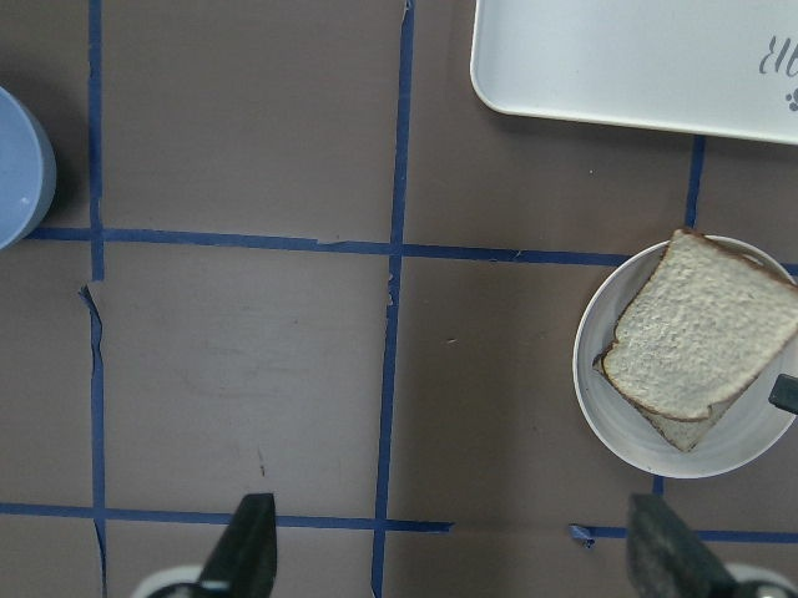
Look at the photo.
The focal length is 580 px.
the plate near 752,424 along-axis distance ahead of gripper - 0.327 m
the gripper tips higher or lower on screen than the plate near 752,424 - Lower
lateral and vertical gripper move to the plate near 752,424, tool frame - Right 0.284 m; down 0.085 m
